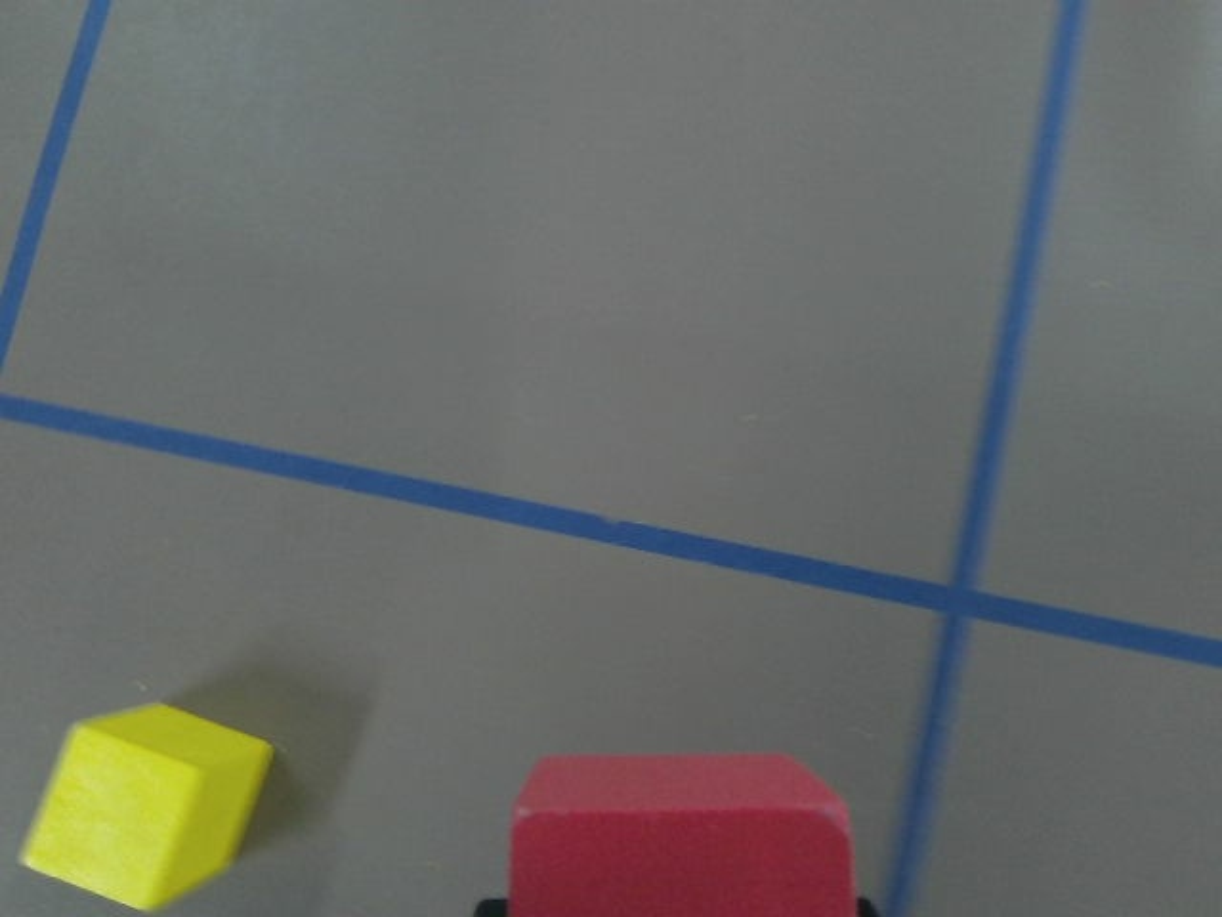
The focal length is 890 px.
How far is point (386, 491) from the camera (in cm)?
37.3
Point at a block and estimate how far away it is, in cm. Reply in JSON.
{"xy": [155, 784], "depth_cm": 30.7}
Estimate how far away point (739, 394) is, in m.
0.365
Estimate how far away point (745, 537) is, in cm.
35.9
